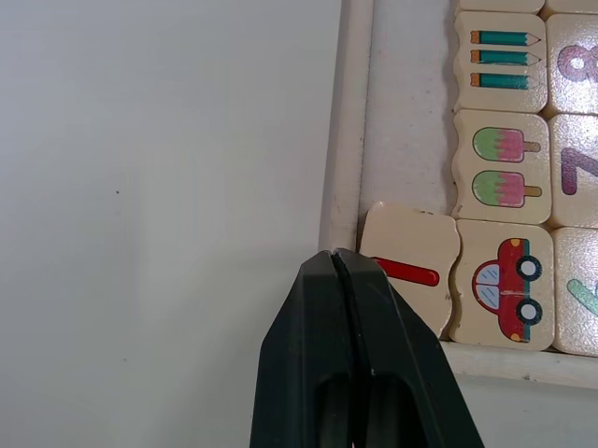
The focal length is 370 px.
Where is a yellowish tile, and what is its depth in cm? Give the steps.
Pixel: (503, 275)
Opposite edges: (499, 345), (509, 224)
Size in the image = √((509 − 499)² + (345 − 224)²) = 121 px
Real size ≈ 3.4 cm
Depth = focal length × real size ÷ size in the image = 370 × 3.4 ÷ 121 = 10.4 cm
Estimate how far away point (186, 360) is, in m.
0.104
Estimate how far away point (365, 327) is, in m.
0.066
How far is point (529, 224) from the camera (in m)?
0.105
